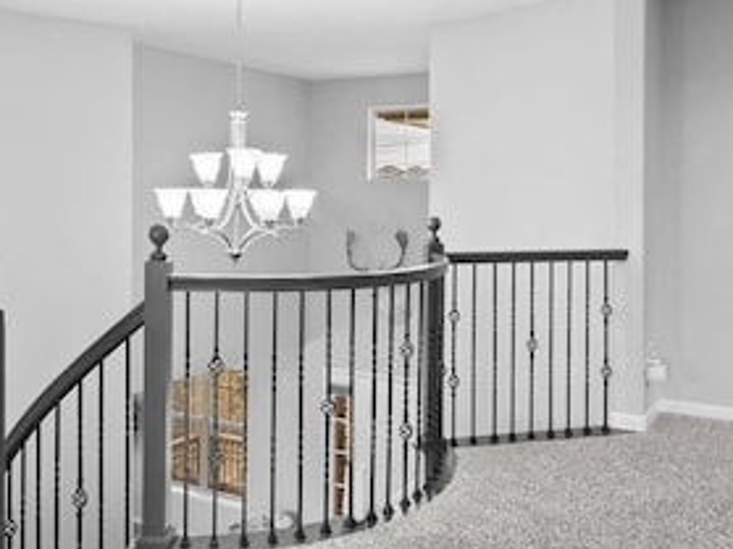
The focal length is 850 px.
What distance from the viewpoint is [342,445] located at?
811 centimetres

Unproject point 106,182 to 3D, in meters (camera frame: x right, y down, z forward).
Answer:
(-1.87, -0.67, 6.07)

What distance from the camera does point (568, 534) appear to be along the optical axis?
10.5 feet

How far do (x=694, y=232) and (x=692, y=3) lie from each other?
134 centimetres

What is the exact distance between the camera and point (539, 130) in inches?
203

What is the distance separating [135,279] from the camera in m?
6.62

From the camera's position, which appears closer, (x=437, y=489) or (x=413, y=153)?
(x=437, y=489)

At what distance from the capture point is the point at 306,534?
3.06 metres

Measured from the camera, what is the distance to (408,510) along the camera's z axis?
11.1 ft

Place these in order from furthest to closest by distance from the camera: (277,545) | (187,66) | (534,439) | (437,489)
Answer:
(187,66)
(534,439)
(437,489)
(277,545)

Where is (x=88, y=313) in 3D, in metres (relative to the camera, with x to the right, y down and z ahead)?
(-1.96, 0.27, 5.98)

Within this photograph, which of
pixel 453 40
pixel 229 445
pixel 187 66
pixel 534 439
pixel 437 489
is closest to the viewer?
pixel 437 489

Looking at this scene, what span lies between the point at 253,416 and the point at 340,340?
4.04 feet

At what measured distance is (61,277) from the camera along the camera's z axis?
5.83 m

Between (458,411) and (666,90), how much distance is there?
2.36 metres

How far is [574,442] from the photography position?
4.46 metres

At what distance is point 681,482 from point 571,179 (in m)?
1.90

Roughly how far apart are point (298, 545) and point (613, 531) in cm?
117

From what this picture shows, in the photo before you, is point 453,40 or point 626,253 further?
point 453,40

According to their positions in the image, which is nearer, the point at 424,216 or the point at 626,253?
the point at 626,253

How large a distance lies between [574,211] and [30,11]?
3726 mm

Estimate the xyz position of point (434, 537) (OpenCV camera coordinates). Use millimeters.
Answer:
(243, 938, 3125)

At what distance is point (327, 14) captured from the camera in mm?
5620
